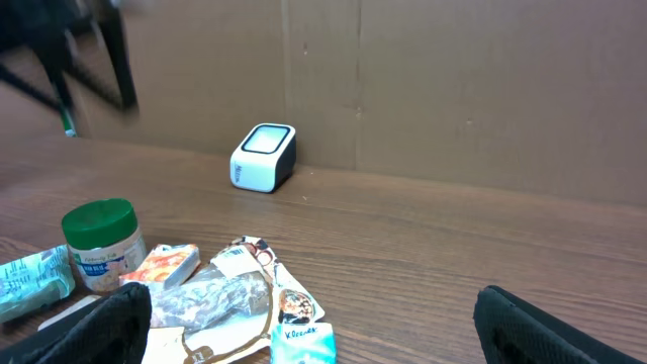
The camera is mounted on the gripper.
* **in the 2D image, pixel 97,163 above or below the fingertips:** Above.
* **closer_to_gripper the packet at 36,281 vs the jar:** The jar.
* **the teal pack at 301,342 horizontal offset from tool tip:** Left: 1.6 cm.
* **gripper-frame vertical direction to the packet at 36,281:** Down.
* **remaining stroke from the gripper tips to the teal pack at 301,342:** 11.6 cm.
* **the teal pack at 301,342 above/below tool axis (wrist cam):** Down: 15.9 cm.
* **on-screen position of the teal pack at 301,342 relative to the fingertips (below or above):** Below.
